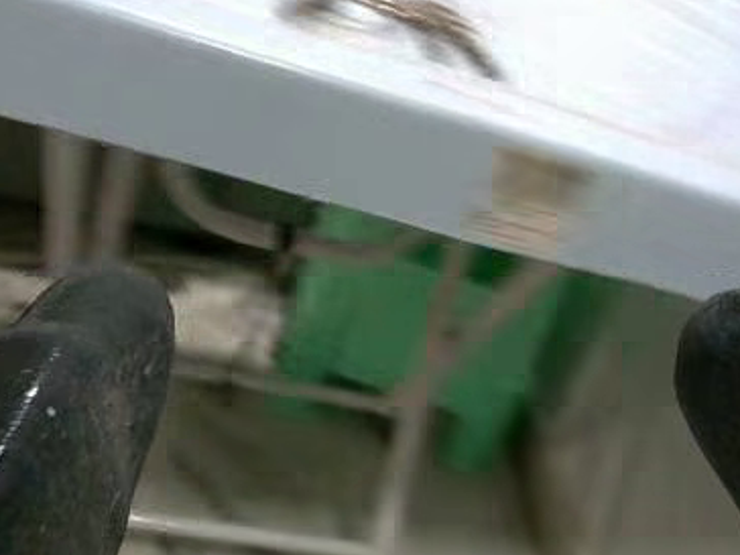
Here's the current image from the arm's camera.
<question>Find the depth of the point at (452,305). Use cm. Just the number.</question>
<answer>81.0</answer>
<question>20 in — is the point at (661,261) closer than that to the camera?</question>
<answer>yep</answer>
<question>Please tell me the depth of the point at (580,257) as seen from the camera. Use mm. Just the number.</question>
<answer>273</answer>
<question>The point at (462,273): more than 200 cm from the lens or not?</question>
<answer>nope</answer>
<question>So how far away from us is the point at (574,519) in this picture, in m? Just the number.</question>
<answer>1.051</answer>
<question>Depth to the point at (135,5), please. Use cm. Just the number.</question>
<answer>23.4</answer>
